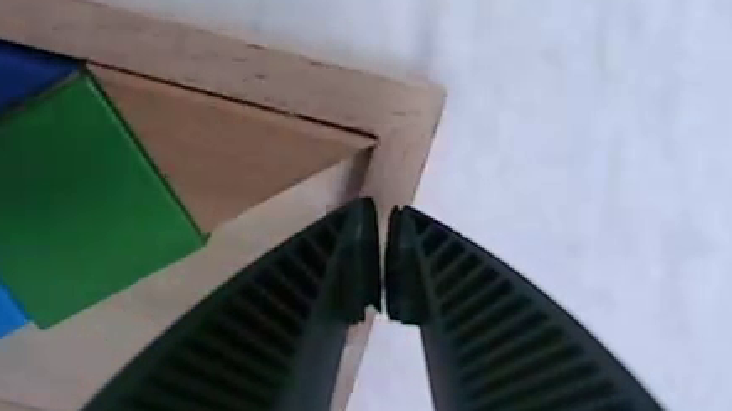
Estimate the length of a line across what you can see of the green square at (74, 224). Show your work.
Actual size ≈ 3.8 cm
Edges: (2, 120), (120, 289)
Size in the image = √((120 - 2)² + (289 - 120)²) = 206 px
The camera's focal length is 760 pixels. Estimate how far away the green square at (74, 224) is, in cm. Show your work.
Depth = focal length · actual size / size in the image = 760 · 3.8 / 206 = 14.0 cm
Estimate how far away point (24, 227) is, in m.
0.140
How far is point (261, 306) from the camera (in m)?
0.102
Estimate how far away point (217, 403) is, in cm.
8.6
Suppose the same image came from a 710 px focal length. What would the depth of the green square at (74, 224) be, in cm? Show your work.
Depth = focal length · actual size / size in the image = 710 · 3.8 / 206 = 13.1 cm
